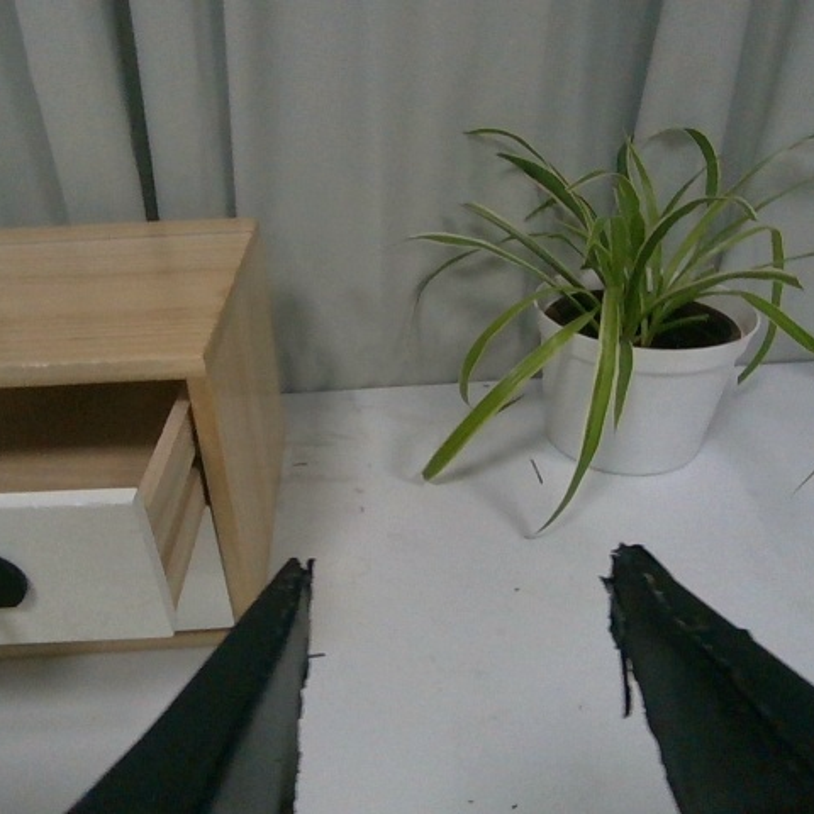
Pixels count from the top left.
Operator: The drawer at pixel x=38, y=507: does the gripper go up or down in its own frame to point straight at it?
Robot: Down
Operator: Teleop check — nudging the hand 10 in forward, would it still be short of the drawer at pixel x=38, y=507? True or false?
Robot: False
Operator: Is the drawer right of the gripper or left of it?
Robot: Left
